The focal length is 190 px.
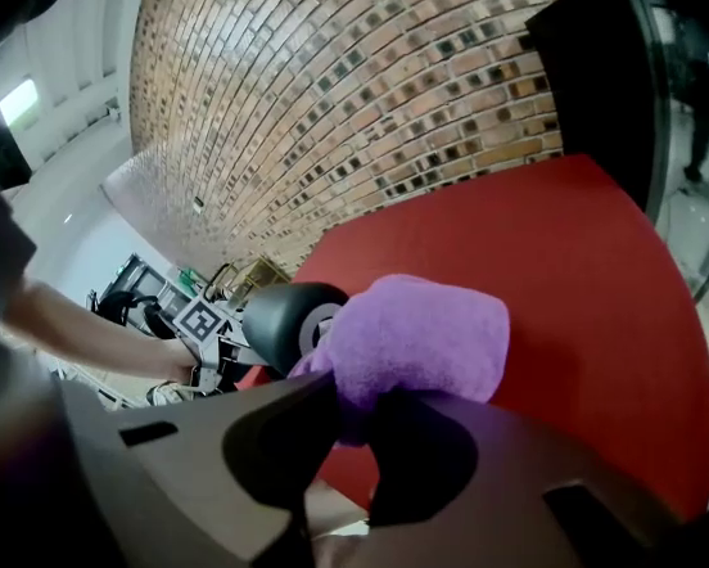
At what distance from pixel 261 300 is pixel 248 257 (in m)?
1.924

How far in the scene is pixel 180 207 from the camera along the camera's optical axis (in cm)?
157.4

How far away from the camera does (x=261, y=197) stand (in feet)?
3.489

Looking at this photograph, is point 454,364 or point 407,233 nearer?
point 454,364

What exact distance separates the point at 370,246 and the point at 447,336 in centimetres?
39.0

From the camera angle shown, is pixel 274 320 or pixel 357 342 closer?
pixel 357 342

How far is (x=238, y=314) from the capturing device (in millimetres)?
2188

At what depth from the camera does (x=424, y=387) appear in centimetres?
8.1

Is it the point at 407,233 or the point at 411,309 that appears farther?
the point at 407,233

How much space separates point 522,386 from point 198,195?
205.4 cm

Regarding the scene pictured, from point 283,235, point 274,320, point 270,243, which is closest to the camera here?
point 274,320

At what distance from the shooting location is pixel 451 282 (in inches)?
10.40

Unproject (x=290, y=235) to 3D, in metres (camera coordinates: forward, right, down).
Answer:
(1.288, -0.445, -0.335)

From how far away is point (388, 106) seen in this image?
47.9 centimetres

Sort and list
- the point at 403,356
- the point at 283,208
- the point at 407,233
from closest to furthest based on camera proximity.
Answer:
the point at 403,356 → the point at 407,233 → the point at 283,208

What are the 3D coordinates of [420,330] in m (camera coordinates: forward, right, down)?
(0.093, 0.033, 0.024)

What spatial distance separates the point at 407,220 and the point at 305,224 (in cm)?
85.1

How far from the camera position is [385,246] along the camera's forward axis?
1.391 ft

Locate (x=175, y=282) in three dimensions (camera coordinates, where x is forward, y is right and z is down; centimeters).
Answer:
(396.2, -464.2, 0.5)

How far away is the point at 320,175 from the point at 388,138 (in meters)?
0.363

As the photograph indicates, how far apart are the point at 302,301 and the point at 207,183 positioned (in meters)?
1.552

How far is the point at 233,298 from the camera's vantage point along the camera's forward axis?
2.114 m

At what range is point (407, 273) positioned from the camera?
13.01 inches
